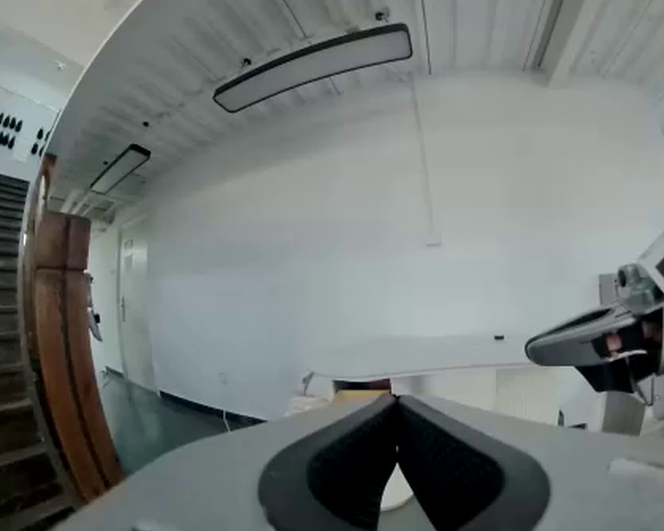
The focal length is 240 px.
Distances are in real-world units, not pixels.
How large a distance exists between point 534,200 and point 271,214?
1.84 meters

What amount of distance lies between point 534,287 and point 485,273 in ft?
1.03

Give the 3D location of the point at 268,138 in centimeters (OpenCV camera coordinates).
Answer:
(-59.0, -110.4, 203.0)

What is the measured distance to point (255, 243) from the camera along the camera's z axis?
1902mm

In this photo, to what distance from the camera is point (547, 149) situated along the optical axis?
1.08 metres

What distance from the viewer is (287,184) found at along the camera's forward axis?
1853 mm

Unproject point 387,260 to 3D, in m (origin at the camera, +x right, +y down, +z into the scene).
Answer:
(0.338, -0.032, 1.446)

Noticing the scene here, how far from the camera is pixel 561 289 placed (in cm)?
97.3

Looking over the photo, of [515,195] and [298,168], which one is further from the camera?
[298,168]

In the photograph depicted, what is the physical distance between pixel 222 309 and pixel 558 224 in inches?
99.49

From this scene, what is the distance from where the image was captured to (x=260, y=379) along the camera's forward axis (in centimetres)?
174.8

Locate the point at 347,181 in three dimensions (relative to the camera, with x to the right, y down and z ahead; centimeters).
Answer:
(9.6, -58.6, 163.7)

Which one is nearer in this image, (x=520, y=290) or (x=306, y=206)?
(x=520, y=290)

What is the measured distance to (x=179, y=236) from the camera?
2367 mm

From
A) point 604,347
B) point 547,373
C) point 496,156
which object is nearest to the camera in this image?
point 604,347

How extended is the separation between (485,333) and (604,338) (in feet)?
4.14

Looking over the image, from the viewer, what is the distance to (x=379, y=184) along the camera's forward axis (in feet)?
5.04

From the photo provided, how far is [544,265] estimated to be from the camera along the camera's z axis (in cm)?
103.7

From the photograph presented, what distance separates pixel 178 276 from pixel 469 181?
265.3 centimetres

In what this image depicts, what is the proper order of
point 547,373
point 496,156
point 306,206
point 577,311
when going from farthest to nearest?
point 306,206 > point 496,156 > point 577,311 > point 547,373

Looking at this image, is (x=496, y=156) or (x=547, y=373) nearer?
(x=547, y=373)

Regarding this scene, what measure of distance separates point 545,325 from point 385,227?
116.1 centimetres

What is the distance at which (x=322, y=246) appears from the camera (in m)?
1.65
